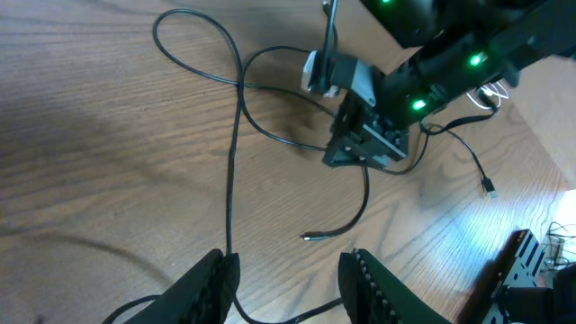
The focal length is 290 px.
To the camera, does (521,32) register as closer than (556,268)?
Yes

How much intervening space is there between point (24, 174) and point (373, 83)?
0.347 meters

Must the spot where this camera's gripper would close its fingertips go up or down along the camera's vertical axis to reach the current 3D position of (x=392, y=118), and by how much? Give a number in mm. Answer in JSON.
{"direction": "up", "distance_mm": 78}

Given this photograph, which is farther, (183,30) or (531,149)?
(531,149)

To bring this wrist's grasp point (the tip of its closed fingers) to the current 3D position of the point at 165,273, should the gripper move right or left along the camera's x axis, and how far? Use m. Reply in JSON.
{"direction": "left", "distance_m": 0.124}

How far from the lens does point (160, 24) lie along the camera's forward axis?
39.2cm

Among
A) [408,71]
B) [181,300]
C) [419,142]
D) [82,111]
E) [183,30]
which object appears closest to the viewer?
[181,300]

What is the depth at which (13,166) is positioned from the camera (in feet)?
0.869

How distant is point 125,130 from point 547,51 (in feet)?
1.238

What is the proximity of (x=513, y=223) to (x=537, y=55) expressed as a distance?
0.547 metres

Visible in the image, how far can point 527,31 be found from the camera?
0.187 meters

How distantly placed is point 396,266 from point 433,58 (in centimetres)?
30.3

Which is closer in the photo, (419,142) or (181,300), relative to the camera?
(181,300)

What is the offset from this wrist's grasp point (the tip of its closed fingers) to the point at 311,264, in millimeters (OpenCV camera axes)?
(28, 93, 270)

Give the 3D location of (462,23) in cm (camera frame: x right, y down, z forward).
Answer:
(13.3, -10.8, 22.5)

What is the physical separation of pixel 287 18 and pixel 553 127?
803 millimetres

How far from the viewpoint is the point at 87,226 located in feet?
0.898

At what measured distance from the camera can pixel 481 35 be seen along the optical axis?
21.5 centimetres

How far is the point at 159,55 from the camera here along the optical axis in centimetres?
37.5

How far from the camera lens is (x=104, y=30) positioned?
1.160ft

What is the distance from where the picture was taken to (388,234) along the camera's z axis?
0.440 m

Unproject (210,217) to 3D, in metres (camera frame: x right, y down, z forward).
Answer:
(-0.090, 0.062, 0.329)

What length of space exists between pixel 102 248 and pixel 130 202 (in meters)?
0.050

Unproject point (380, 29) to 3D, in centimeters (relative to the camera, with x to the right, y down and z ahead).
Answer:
(19.9, -29.5, 64.4)

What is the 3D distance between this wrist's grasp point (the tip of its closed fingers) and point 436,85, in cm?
22.7

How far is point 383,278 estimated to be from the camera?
7.3 cm

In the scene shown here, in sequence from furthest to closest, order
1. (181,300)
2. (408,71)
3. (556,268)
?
(556,268) → (408,71) → (181,300)
